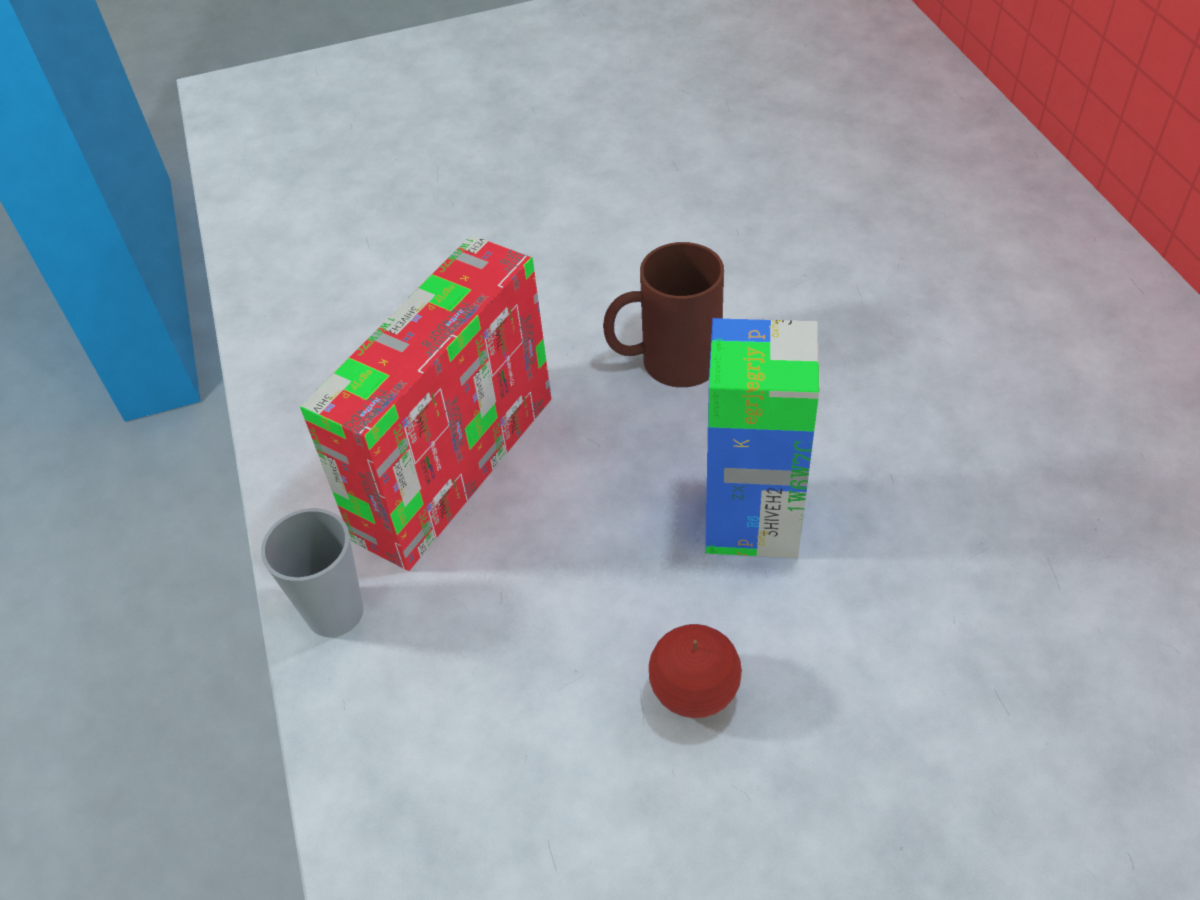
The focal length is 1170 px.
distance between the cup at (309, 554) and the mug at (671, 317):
36.1 centimeters
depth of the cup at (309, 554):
91.8 centimeters
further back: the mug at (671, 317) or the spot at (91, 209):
the spot at (91, 209)
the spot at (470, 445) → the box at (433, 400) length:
8.8 centimeters
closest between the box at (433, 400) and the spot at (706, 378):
the box at (433, 400)
